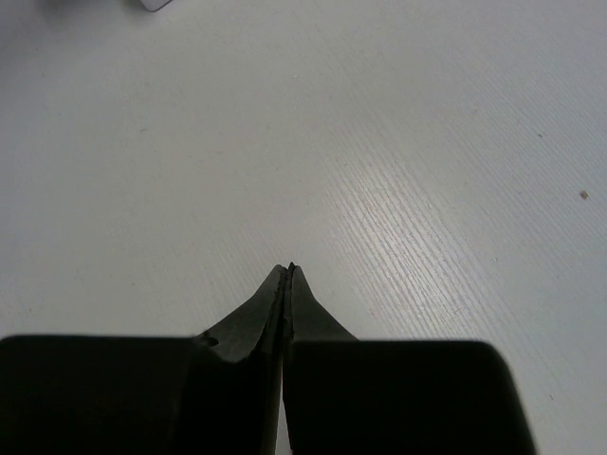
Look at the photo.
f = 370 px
The estimated depth of the spot at pixel (108, 309) from the camera is 32.0 cm.
The estimated depth of the spot at pixel (46, 105) from the camera is 37.8 cm.
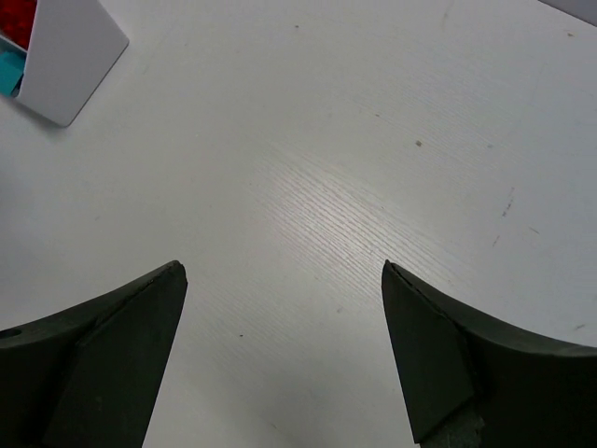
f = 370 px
The estimated depth of the spot at pixel (494, 67) from the camera is 39.9 cm.
The estimated depth of the spot at pixel (297, 259) from the camera is 38.7 cm.
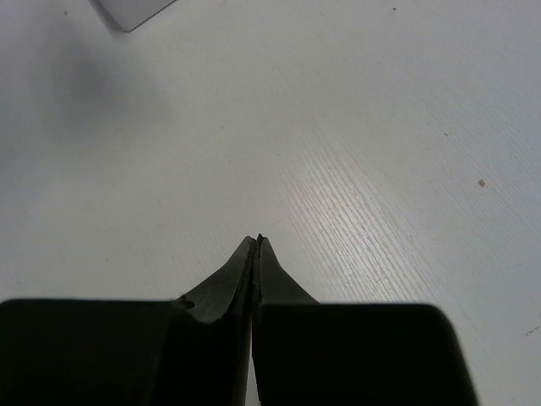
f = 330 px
The estimated depth of the spot at pixel (327, 192) from the camera is 31.8 cm.
The estimated depth of the spot at pixel (457, 329) from the camera is 27.3 cm.
